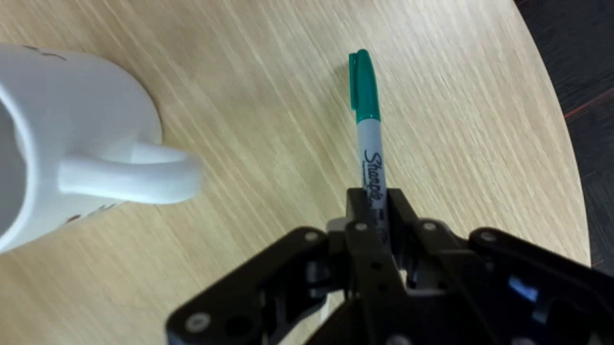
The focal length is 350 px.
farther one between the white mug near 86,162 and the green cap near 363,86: green cap
